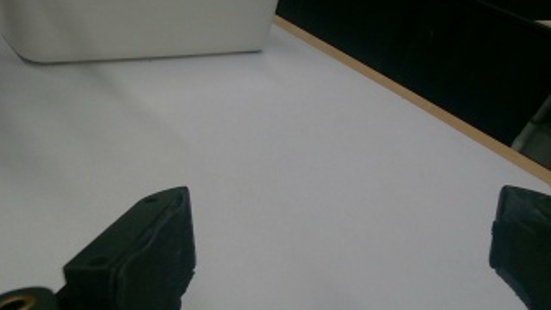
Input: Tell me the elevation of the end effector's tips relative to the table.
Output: 3.9 inches.
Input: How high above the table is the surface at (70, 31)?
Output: 1.3 inches.
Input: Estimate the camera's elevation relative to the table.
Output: 6.6 inches.
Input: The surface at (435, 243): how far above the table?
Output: 0.0 inches.
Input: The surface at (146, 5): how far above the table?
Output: 2.2 inches.
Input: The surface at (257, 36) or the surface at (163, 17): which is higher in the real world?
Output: The surface at (163, 17).
